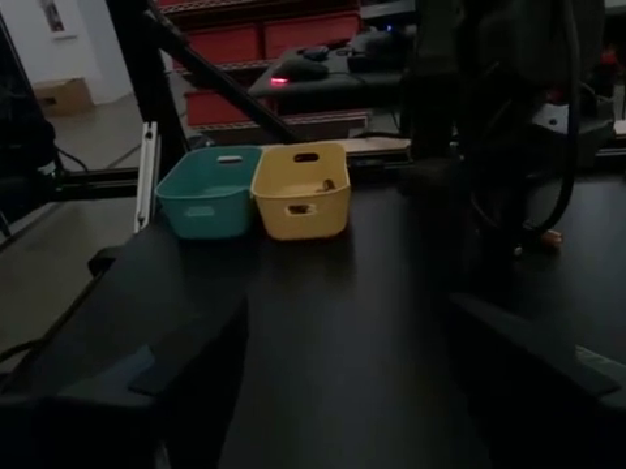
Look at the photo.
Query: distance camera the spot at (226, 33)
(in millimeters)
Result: approx. 2322 millimeters
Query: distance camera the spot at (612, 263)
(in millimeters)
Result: approx. 370 millimeters
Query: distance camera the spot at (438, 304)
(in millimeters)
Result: approx. 349 millimeters
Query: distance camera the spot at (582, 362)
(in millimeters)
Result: approx. 68 millimeters
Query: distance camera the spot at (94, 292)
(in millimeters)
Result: approx. 417 millimeters
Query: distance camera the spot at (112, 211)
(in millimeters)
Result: approx. 2492 millimeters
